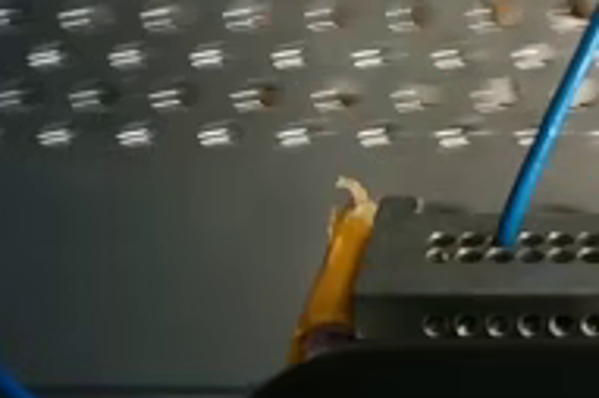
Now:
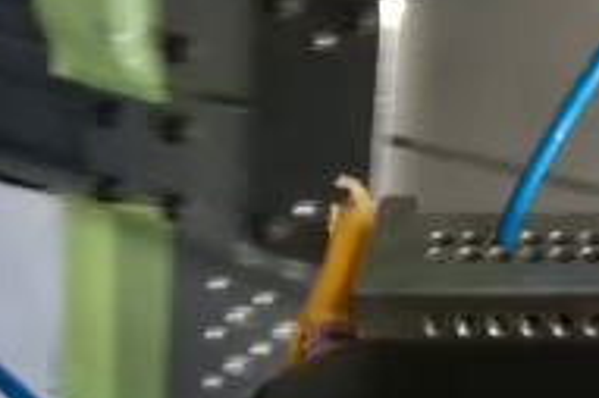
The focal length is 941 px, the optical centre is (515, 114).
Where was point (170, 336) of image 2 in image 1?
out of view
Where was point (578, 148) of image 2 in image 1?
out of view
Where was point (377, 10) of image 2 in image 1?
out of view
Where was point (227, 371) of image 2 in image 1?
out of view
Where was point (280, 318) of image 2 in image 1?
out of view
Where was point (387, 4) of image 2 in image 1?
out of view
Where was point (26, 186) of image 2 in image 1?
out of view
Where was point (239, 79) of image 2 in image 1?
out of view
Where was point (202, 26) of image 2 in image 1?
out of view
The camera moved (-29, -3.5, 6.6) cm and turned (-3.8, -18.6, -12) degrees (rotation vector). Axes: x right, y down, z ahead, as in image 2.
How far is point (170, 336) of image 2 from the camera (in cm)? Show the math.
Same point in image 1: out of view, so can't triangulate
Estimated depth: about 36.2 cm
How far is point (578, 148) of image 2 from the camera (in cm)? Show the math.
Same point in image 1: out of view, so can't triangulate
Estimated depth: about 28.9 cm
